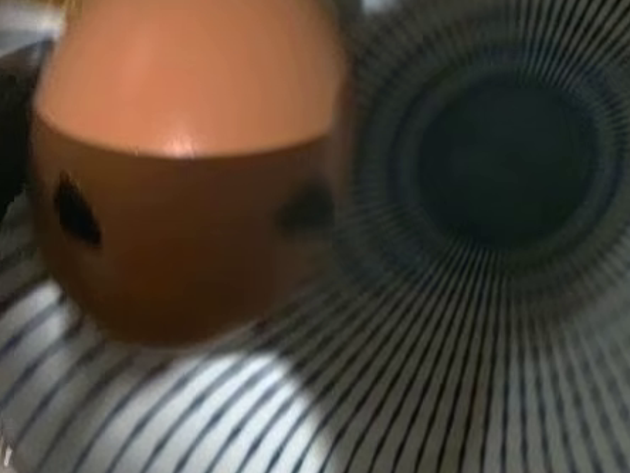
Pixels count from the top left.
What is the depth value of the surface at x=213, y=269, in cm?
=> 11.7 cm
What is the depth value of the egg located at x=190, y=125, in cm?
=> 10.9 cm
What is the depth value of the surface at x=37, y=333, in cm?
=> 14.4 cm
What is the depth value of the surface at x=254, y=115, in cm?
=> 11.1 cm
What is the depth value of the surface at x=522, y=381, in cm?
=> 17.4 cm
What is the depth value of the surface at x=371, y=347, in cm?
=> 16.8 cm
